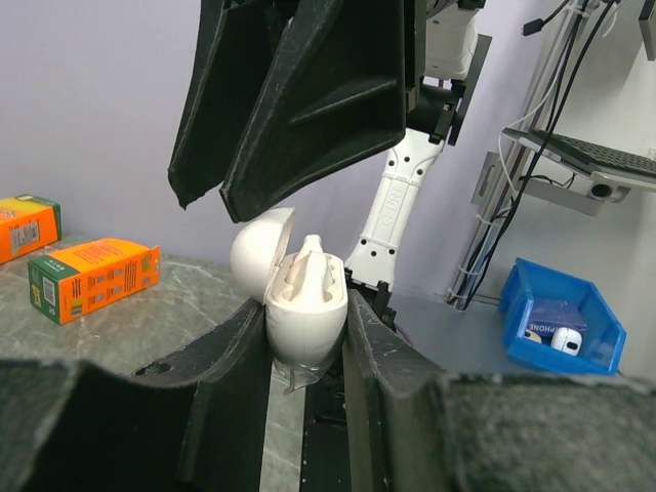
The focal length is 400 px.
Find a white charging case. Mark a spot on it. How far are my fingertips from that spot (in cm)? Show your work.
Where the fingertips would meet: pixel (310, 296), depth ≈ 14.9 cm
White charging case: pixel (299, 286), depth ≈ 11.3 cm
Ahead = object depth - fingertip depth = 11.3 - 14.9 = -3.6 cm
Right of the fingertips ≈ -0.2 cm
Down from the fingertips ≈ -0.7 cm
Straight-line distance = √(ahead² + right² + down²) = √((-3.6)² + (-0.2)² + (-0.7)²) = 3.7 cm
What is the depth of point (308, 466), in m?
0.42
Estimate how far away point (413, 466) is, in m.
0.05
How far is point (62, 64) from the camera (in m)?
0.67
